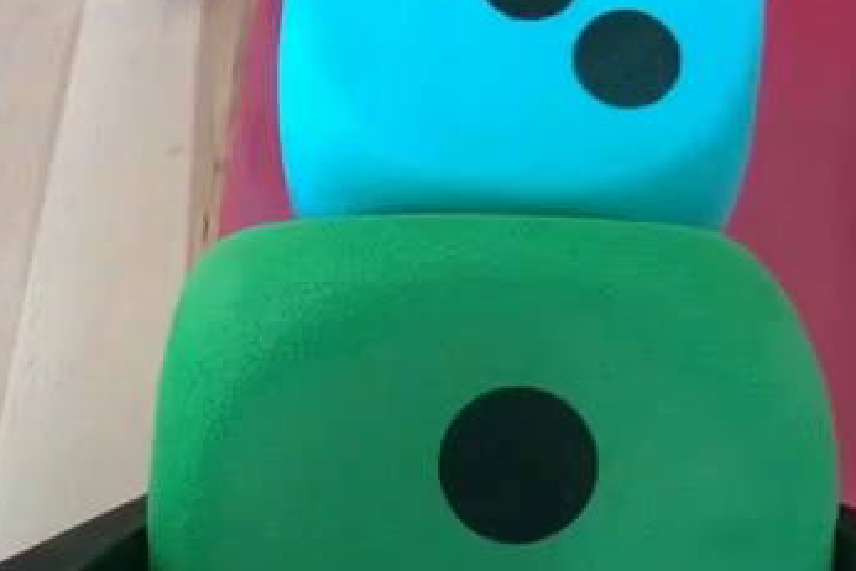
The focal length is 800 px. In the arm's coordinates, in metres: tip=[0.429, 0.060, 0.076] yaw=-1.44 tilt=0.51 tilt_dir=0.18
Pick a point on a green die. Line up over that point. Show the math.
Green die: at (493, 520)
Spot straight below the gripper: (481, 516)
Gap right in the picture ≈ 0.000 m
Gap up in the picture ≈ 0.000 m
Picture right, in the arm's axes = (cos(yaw), sin(yaw)) = (cos(-1.44), sin(-1.44)) = (0.130, -0.991)
Picture up, in the arm's axes = (-sin(yaw), cos(yaw)) = (0.991, 0.130)
Move = gap right × picture right + gap up × picture up = 0.000 × (0.130, -0.991) + 0.000 × (0.991, 0.130) = (0.000, 0.000) m
Goal = tip + move = (0.429, 0.060) + (0.000, 0.000) = (0.429, 0.060) m
Distance to move = √(0.000² + 0.000²) = 0.000 m
Lined up before moving (within 0.02 m)? 0.000 < 0.02, so yes
